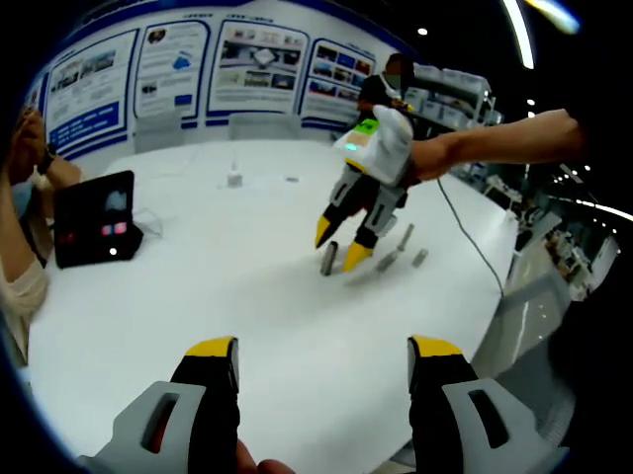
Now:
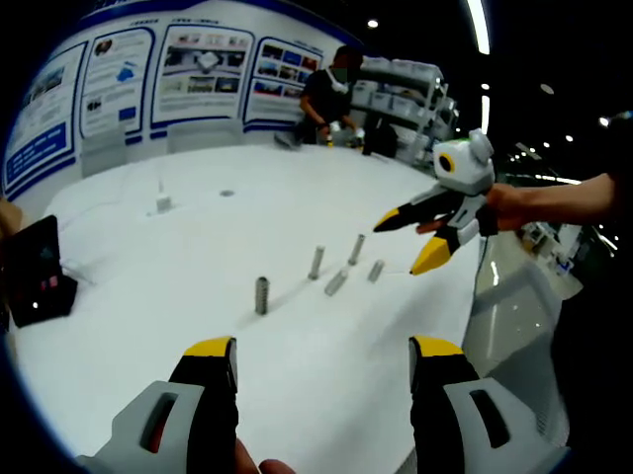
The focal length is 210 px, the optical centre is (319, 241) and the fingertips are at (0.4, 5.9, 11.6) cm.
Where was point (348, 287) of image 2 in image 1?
[395, 268]
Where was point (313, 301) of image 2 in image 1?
[365, 275]
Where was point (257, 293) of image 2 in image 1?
[327, 254]
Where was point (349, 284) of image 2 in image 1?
[396, 266]
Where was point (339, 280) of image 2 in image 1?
[389, 261]
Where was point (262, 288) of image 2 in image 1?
[332, 250]
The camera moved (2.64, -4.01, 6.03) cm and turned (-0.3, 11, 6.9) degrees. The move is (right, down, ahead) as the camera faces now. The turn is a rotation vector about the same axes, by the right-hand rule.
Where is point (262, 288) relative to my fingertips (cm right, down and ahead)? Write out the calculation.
Match in image 1: (332, 250)
Lens distortion: too large to triangulate
Depth ~ 21.7 cm
Right of the camera ~ -6.2 cm
Down from the camera ~ 5.1 cm
Offset = (right, down, depth) - fingertips = (-6.2, 5.1, 21.7) - (0.4, 5.9, 11.6) = (-6.6, -0.8, 10.1) cm
Would closing now pinch that exact spot? no
